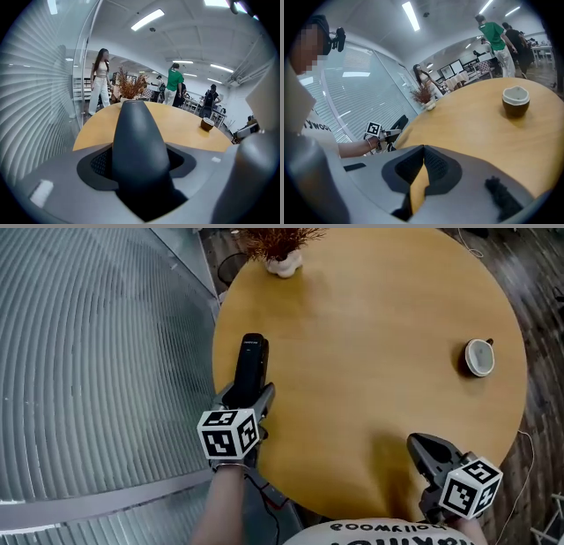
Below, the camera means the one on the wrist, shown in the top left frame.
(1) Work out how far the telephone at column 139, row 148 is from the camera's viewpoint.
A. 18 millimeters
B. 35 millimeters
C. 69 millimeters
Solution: C. 69 millimeters
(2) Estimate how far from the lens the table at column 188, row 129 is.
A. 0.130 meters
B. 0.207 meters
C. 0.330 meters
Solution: C. 0.330 meters
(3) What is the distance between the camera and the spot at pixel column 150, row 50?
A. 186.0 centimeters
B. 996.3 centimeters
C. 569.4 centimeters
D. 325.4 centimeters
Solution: D. 325.4 centimeters
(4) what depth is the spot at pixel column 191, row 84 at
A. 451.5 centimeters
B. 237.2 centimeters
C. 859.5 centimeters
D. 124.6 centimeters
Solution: A. 451.5 centimeters
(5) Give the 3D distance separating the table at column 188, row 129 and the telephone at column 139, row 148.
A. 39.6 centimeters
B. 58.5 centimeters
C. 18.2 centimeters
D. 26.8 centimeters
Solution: A. 39.6 centimeters
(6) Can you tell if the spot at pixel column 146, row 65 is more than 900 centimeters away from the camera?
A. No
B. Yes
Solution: A. No
